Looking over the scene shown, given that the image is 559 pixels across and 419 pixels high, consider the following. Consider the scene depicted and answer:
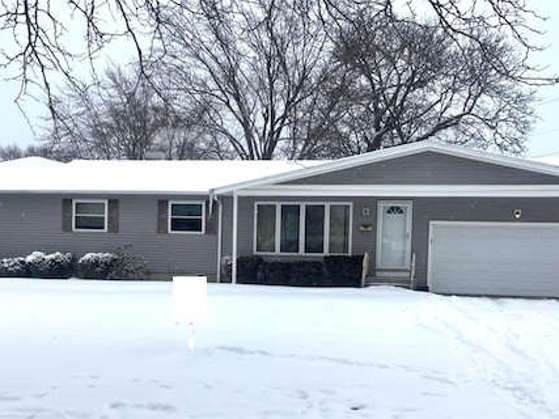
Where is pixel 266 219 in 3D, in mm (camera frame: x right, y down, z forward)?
(-361, 275, 15924)

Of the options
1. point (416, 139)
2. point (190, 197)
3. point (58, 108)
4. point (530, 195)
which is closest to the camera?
point (58, 108)

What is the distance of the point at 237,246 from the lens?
52.5ft

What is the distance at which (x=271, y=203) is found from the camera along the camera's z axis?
15731mm

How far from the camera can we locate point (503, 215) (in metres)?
14.0

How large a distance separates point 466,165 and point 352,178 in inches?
111

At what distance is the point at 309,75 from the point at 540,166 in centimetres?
823

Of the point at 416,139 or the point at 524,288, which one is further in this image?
the point at 416,139

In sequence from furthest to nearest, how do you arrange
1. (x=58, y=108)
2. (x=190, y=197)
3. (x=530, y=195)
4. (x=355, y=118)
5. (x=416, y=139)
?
(x=416, y=139)
(x=355, y=118)
(x=190, y=197)
(x=530, y=195)
(x=58, y=108)

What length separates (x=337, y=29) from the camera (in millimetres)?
5934

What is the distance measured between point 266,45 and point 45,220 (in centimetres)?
907

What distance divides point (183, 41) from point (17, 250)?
13619 mm

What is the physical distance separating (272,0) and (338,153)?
19.5 m

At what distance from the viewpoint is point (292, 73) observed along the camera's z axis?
62.3ft

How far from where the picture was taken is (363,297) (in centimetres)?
1221

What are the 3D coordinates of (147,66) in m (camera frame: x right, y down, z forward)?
(-1.50, -1.63, 6.52)

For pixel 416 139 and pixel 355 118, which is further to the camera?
pixel 416 139

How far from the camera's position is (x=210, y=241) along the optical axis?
54.2ft

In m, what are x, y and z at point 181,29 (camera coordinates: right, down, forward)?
(-1.03, -1.89, 6.02)

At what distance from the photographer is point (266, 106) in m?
26.8

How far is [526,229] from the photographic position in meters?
13.9

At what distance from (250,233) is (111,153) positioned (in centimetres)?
1826

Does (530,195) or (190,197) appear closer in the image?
(530,195)
